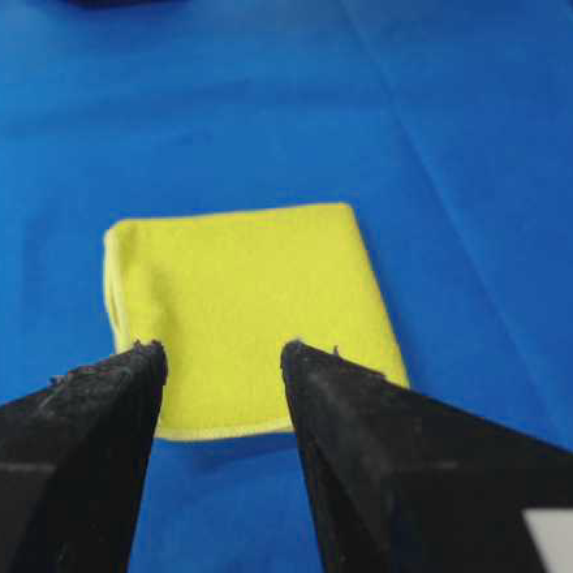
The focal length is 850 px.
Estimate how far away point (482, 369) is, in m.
0.44
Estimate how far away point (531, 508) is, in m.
0.08
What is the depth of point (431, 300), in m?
0.47
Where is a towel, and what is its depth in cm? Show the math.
Location: (224, 287)
Edge pixels: (114, 335), (383, 305)
Apparent size = √((383 - 114)² + (335 - 305)²) = 271 px
Real size ≈ 14.5 cm
Distance from the camera = focal length · real size / apparent size = 850 · 14.5 / 271 = 45.5 cm
